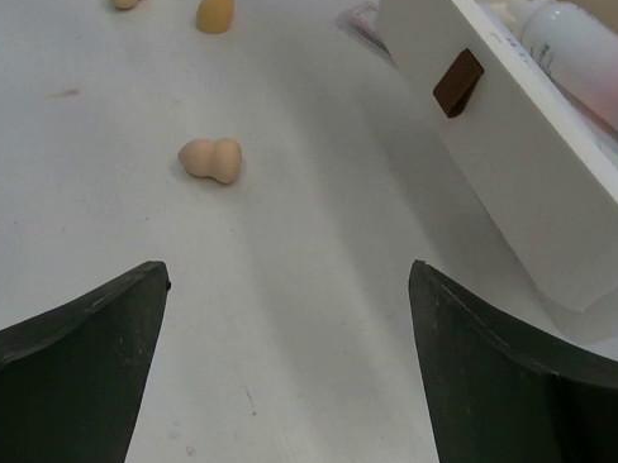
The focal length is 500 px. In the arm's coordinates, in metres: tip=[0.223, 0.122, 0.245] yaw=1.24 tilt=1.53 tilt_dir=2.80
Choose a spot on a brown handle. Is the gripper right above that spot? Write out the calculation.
Brown handle: at (452, 92)
Spot straight below the gripper: (228, 446)
Error right in the image ≈ 0.101 m
Error up in the image ≈ 0.158 m
Image right, in the arm's axes = (cos(yaw), sin(yaw)) = (cos(1.24), sin(1.24)) = (0.325, 0.946)
Image up, in the arm's axes = (-sin(yaw), cos(yaw)) = (-0.946, 0.325)
Move = error right × image right + error up × image up = 0.101 × (0.325, 0.946) + 0.158 × (-0.946, 0.325) = (-0.117, 0.147) m
Target = tip + move = (0.223, 0.122) + (-0.117, 0.147) = (0.106, 0.269) m
Distance to move = √((-0.117)² + 0.147²) = 0.188 m
Lined up (within 0.02 m)? 0.188 ≥ 0.02, so no
